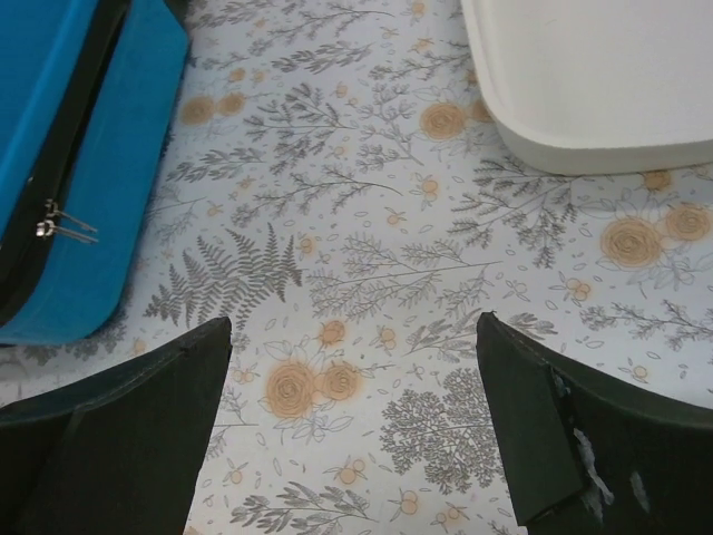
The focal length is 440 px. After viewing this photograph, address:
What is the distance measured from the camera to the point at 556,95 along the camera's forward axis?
364 millimetres

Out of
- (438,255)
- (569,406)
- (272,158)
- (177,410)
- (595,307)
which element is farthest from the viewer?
(272,158)

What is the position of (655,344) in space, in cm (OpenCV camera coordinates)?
(20.2, 4.9, 29.3)

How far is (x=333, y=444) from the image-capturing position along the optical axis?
32.6cm

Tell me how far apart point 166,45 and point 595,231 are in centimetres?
44.0

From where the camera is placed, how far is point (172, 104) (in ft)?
1.504

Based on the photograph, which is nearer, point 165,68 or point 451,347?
point 451,347

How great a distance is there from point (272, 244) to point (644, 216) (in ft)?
0.974

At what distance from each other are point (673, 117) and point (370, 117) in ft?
0.803

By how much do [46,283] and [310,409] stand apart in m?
0.217

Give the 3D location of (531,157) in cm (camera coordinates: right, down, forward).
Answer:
(12.7, -8.3, 31.6)

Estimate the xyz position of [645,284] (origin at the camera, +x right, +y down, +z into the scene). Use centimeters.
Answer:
(20.4, 0.9, 30.6)

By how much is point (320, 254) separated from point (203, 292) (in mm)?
113

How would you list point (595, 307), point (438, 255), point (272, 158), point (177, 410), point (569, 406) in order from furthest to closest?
1. point (272, 158)
2. point (438, 255)
3. point (595, 307)
4. point (177, 410)
5. point (569, 406)

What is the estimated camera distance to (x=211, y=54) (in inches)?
19.17

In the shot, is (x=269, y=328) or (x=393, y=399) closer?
(x=393, y=399)

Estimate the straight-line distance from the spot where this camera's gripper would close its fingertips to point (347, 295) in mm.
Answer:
210

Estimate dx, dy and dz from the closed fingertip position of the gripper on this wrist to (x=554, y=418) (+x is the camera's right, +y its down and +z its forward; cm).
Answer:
(4.3, 1.1, -5.9)

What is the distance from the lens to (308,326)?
359mm

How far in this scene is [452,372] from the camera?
0.320 metres

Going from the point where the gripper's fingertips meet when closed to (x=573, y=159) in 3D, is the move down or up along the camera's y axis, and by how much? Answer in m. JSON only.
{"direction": "up", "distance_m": 0.095}

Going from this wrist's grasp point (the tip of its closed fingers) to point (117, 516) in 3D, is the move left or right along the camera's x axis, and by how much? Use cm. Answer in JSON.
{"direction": "left", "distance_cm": 4.3}

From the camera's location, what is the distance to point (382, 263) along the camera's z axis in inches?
14.17

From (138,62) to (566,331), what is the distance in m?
0.434

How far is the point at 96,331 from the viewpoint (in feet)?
1.343

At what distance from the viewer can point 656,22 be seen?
36.2 cm

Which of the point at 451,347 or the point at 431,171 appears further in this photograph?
the point at 431,171
